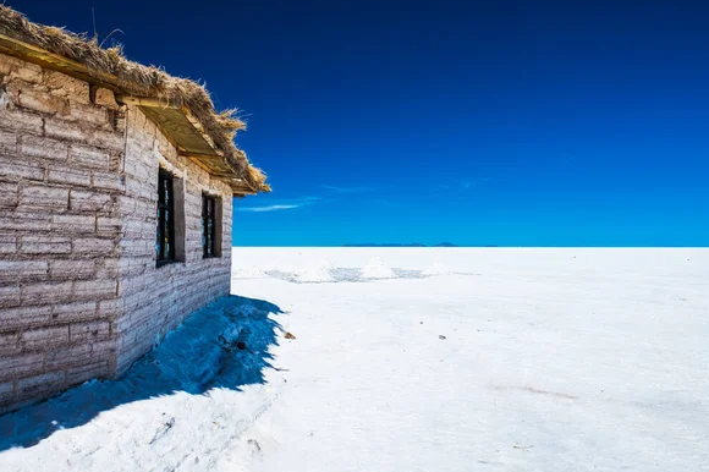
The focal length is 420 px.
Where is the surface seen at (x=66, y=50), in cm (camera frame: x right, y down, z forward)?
(-244, -156, 357)

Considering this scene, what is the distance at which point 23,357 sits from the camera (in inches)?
148

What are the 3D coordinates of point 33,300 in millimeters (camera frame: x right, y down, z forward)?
(-2934, 585, 3857)

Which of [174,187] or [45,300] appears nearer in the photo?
[45,300]

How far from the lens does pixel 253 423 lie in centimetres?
466

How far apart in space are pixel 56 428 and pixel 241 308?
6003 millimetres

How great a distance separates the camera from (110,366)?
4394 mm

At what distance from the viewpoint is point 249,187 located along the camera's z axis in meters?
10.4

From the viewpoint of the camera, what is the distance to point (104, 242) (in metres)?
4.37

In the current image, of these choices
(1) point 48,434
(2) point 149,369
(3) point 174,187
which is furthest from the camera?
(3) point 174,187

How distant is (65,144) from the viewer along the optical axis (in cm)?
405

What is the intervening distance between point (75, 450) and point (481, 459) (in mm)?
3600

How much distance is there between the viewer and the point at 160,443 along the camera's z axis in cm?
375

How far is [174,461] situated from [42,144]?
3.09m

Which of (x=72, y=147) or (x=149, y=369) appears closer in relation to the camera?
(x=72, y=147)

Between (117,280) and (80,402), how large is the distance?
47.6 inches

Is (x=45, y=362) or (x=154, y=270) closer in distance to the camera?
(x=45, y=362)

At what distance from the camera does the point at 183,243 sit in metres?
6.91

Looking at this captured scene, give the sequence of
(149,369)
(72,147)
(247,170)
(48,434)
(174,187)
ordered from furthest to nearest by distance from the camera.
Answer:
(247,170) → (174,187) → (149,369) → (72,147) → (48,434)

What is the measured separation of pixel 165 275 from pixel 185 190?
154 cm

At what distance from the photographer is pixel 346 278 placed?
22.0m

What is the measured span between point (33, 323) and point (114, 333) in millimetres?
726

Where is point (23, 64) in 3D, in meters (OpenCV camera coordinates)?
(-2.96, -1.54, 3.78)
